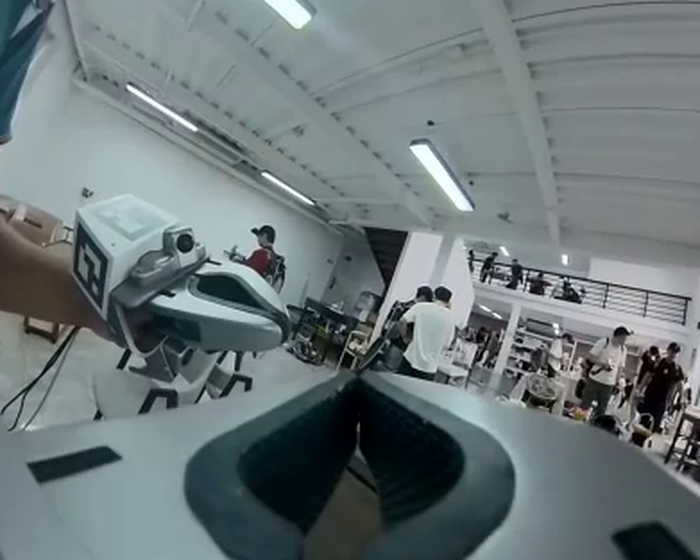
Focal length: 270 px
> Where along the depth axis is the point at column 571, row 219, counting from the camera in m? Roughly is fine. Digits only.
2.5
> Can you tell me which is farther away, the point at column 136, row 136 or the point at column 360, row 260?
point at column 360, row 260
> does the camera sit more than 5m from the point at column 591, row 237
(yes/no)
No
> Which is farther out, the point at column 285, row 36 or the point at column 337, row 133?
point at column 337, row 133
> Please tell me the depth of the point at column 401, row 126 as seen from the camera. (Unit: m) Roughly is fine. Digits only.
2.2
> If you stretched a string from the point at column 401, row 126 straight to the point at column 136, row 136, how long would it be in m? Roughly is fine. Digits only.
4.4
